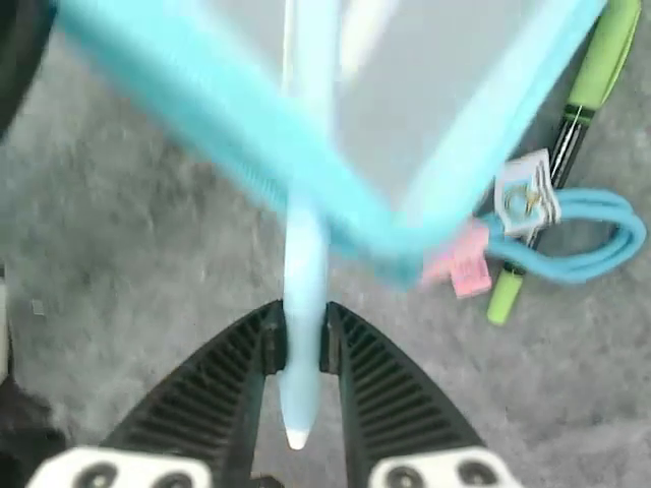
Judging by depth only, is the green pen at pixel [580, 112] nearer to the viewer than the light blue pen at pixel [305, 234]? Yes or no? -> no
Let me know the depth of the pink tag at pixel [463, 262]. (in centimetres) -> In camera coordinates, the pink tag at pixel [463, 262] has a depth of 20.3 centimeters.
Depth reading at the point at [317, 239] (centimetres)? -> The z-distance from the camera to the point at [317, 239] is 11.8 centimeters.
For this image, determine the depth of the point at [199, 275]. (in centimetres) -> Judging by eye, the point at [199, 275] is 21.7 centimeters from the camera.
What's the z-distance of the point at [243, 237] from the camera (centimetres)? -> Seen from the camera, the point at [243, 237] lies at a depth of 21.1 centimeters.
